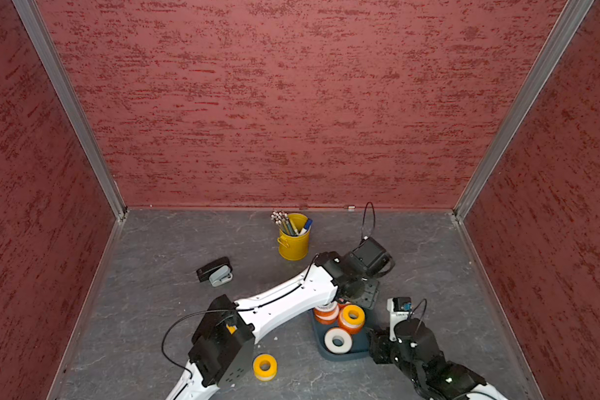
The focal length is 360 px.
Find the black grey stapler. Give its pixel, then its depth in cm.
(219, 273), 101.9 cm
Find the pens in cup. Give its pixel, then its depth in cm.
(281, 217), 97.9 cm
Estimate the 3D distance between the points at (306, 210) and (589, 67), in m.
0.794
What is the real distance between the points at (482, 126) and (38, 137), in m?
1.173
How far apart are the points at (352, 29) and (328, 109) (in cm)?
20.5
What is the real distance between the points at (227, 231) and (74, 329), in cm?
52.4
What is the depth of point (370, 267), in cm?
70.0
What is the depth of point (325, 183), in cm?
118.3
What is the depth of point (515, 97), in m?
0.950
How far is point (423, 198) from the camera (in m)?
1.238
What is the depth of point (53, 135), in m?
0.906
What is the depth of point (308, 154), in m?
1.097
